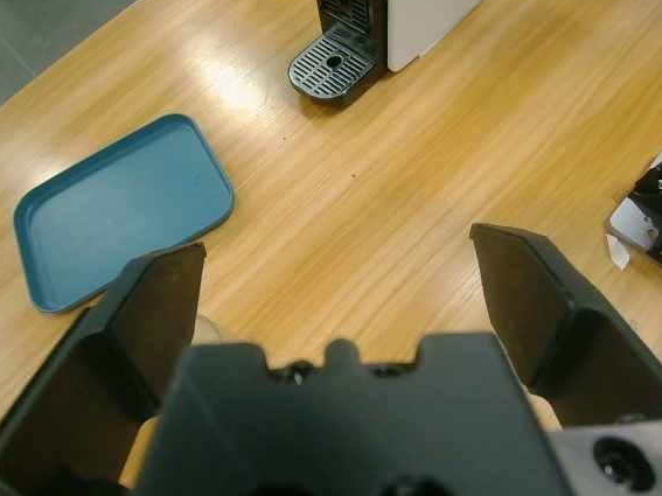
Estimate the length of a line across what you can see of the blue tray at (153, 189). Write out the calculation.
True span ≈ 24.2 cm
Edge pixels: (23, 264), (213, 156)
Span in pixels = √((213 − 23)² + (264 − 156)²) = 219 px
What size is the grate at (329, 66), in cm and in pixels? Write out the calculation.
True span ≈ 7.3 cm
Edge pixels: (303, 91), (348, 49)
Span in pixels = √((348 − 303)² + (91 − 49)²) = 62 px
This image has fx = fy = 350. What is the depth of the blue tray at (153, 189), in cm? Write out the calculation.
Distance = focal length × true span ÷ span in pixels = 350 × 24.2 ÷ 219 = 38.7 cm
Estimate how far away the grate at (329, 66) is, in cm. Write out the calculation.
Distance = focal length × true span ÷ span in pixels = 350 × 7.3 ÷ 62 = 41.2 cm
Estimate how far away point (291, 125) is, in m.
0.41
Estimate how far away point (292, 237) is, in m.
0.36
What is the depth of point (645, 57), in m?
0.38
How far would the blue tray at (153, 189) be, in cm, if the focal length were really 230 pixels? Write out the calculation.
Distance = focal length × true span ÷ span in pixels = 230 × 24.2 ÷ 219 = 25.4 cm
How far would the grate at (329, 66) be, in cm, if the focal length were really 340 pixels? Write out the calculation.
Distance = focal length × true span ÷ span in pixels = 340 × 7.3 ÷ 62 = 40.0 cm
